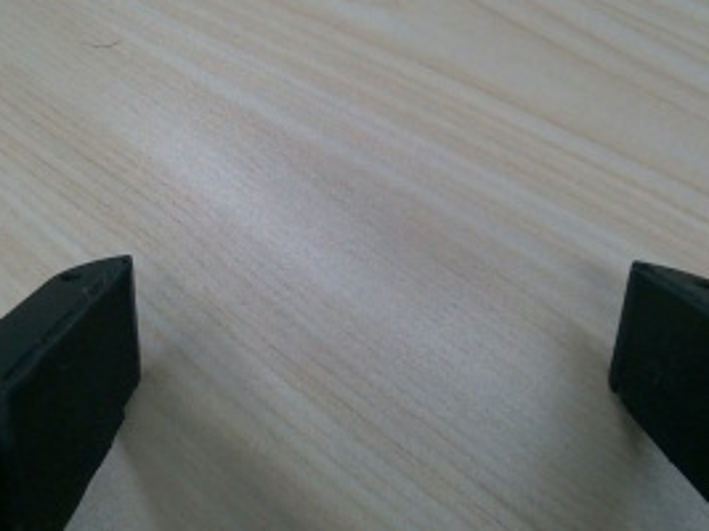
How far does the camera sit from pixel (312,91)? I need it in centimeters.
Maybe 13.2 centimeters.

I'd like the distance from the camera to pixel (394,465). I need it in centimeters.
It's roughly 9.7 centimeters from the lens.

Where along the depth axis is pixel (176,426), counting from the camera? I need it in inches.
That's 3.8 inches.

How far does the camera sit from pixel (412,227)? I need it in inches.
4.6 inches or so.

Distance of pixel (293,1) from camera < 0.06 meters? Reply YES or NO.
NO

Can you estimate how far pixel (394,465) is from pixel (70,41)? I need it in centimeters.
My estimate is 12.3 centimeters.

